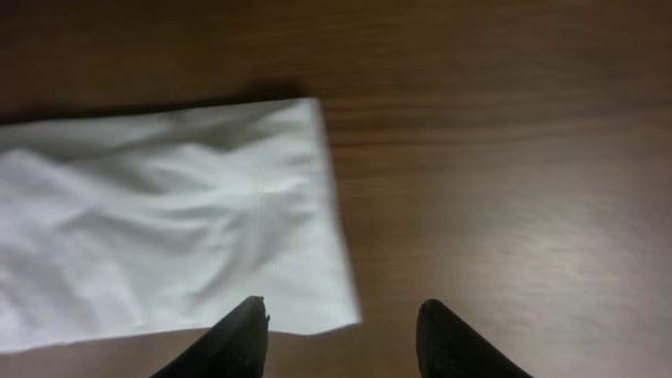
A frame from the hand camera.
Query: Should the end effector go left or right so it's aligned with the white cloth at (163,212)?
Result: Left.
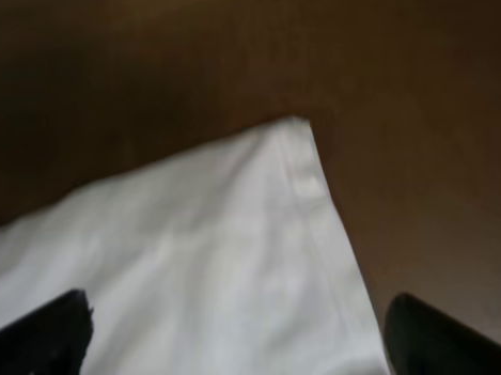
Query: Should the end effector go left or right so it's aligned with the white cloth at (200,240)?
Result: Left.
